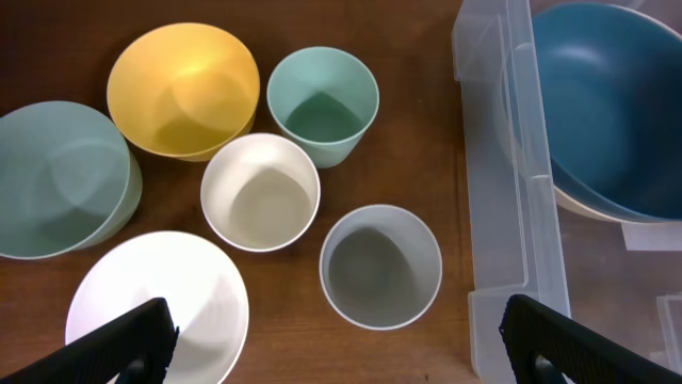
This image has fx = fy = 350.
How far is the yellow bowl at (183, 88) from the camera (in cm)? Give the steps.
Physical size ≈ 11.6 cm
Edges: (169, 157), (196, 23)
Size in pixels = sqrt((196 - 169)^2 + (157 - 23)^2) = 137 px
Depth = focal length * physical size / size in pixels = 350 * 11.6 / 137 = 29.6 cm
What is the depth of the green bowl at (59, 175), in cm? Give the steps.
Physical size ≈ 11.8 cm
Edges: (71, 102), (71, 251)
Size in pixels = 251 - 102 = 149 px
Depth = focal length * physical size / size in pixels = 350 * 11.8 / 149 = 27.7 cm
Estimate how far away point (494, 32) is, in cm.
23.6
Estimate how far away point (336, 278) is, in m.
0.288
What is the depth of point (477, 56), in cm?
28.2
